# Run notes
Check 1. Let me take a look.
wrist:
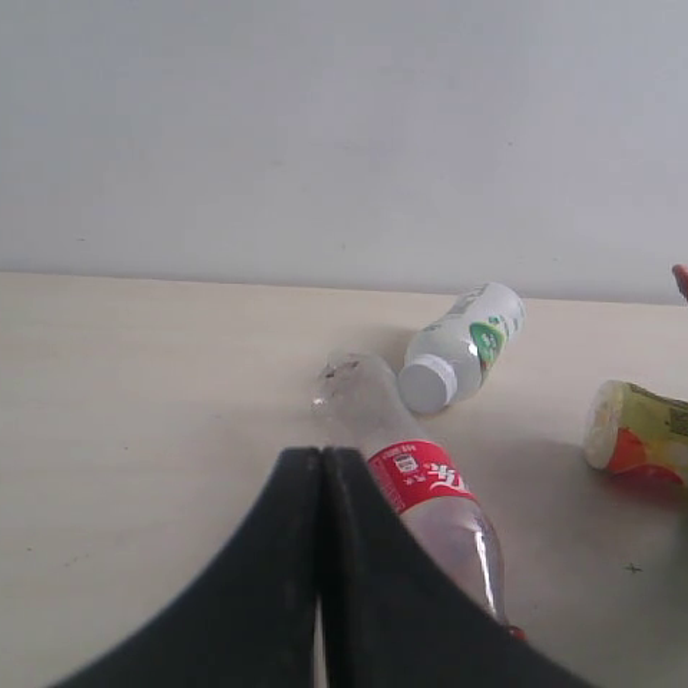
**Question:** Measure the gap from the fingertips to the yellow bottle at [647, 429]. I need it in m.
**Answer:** 0.408

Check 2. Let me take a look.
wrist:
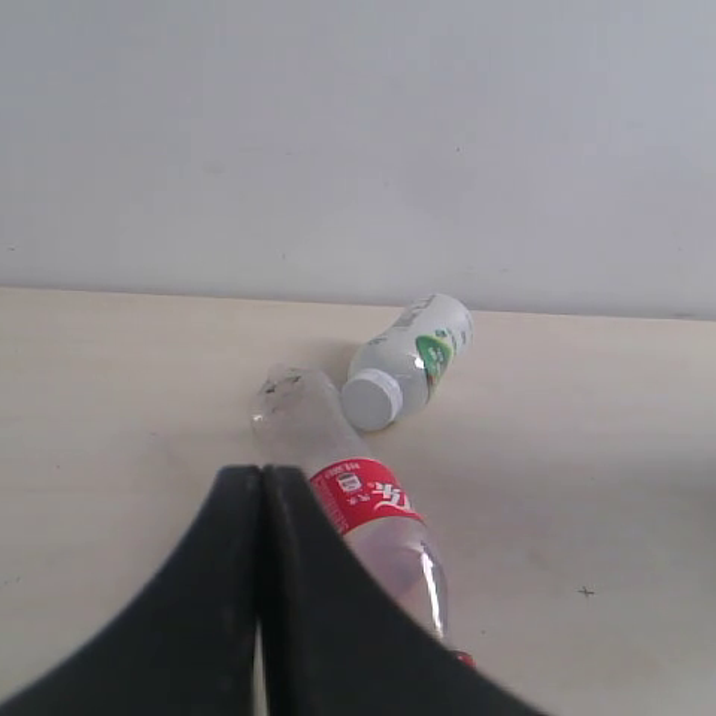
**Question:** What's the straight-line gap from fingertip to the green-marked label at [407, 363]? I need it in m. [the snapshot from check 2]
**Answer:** 0.426

